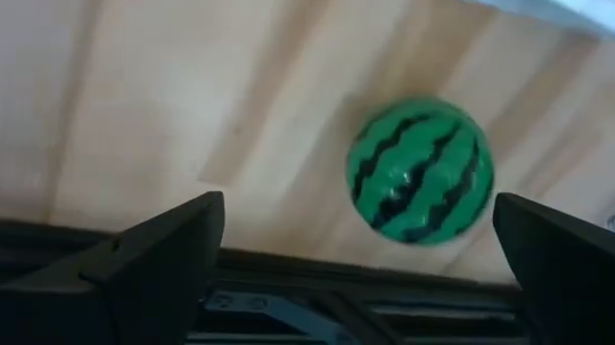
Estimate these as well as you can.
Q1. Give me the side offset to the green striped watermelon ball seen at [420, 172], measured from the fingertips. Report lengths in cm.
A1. Right by 2.6 cm.

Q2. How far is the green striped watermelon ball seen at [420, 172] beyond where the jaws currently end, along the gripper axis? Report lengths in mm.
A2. 36 mm.

